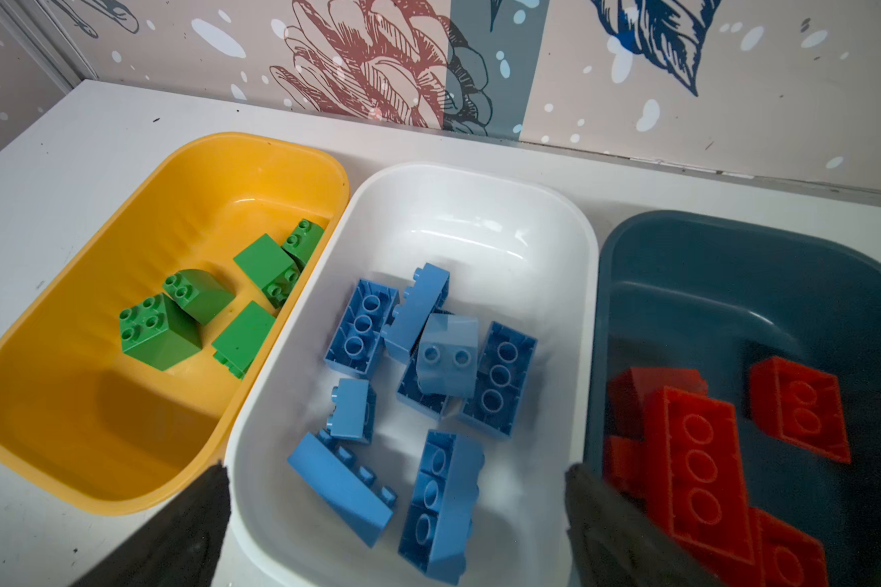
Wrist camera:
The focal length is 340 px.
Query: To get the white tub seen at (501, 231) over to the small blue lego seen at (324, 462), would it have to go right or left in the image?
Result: left
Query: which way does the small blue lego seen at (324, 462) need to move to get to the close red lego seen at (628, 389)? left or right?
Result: right
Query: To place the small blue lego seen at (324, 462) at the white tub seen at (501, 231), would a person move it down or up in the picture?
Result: up
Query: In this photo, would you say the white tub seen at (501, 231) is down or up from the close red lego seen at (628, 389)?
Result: up
